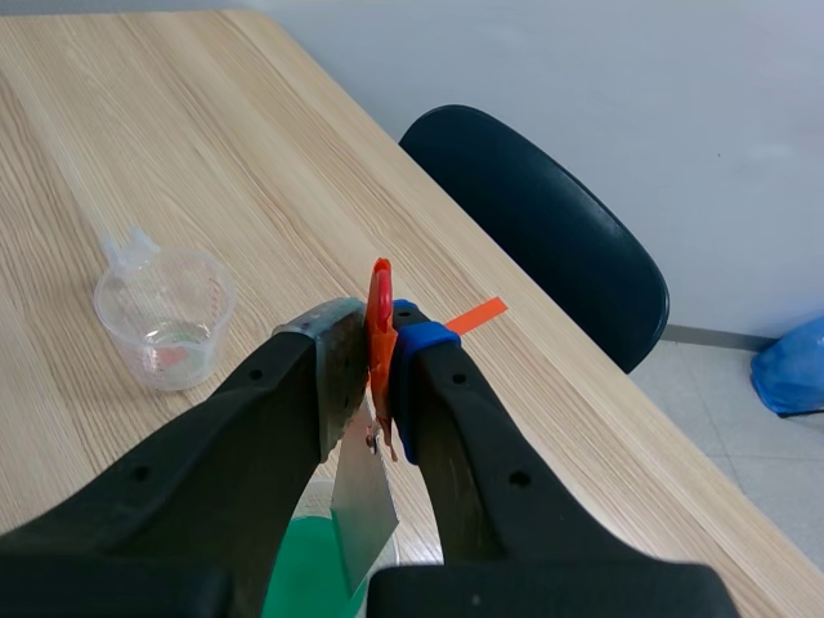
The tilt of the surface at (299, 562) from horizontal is 9 deg.
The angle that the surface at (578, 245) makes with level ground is 56 deg.
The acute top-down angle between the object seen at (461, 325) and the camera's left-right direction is 38 deg.
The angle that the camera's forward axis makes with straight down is 40 deg.
